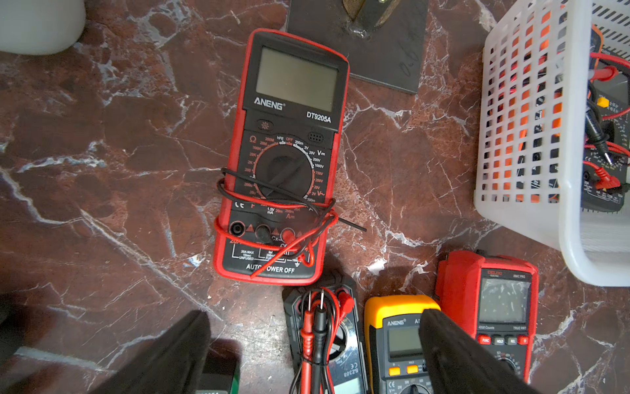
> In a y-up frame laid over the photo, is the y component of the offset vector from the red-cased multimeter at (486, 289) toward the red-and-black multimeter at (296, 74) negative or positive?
positive
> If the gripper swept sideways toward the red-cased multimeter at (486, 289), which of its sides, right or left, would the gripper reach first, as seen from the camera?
left
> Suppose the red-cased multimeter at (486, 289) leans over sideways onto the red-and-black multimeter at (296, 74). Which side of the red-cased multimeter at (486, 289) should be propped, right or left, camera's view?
left
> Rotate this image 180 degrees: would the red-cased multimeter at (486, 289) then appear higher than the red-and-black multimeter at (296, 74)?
yes
